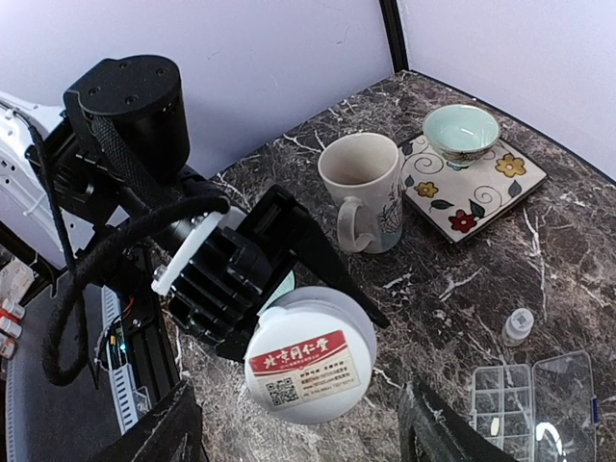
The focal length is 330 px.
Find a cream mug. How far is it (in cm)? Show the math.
Pixel: (360, 166)
Opposite edges: (359, 133), (359, 251)
Span in the image = 251 − 133 = 118 px
Physical span ≈ 14.1 cm
Distance from the camera = focal length × physical span / span in the image = 330 × 14.1 / 118 = 39.4 cm
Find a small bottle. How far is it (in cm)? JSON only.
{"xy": [518, 326], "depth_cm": 26.8}
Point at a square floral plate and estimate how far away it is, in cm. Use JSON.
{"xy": [463, 199], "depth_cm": 42.8}
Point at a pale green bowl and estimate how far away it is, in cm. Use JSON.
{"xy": [460, 132], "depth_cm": 46.1}
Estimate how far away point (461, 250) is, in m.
0.393
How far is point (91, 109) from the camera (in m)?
0.131
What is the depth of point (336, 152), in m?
0.384
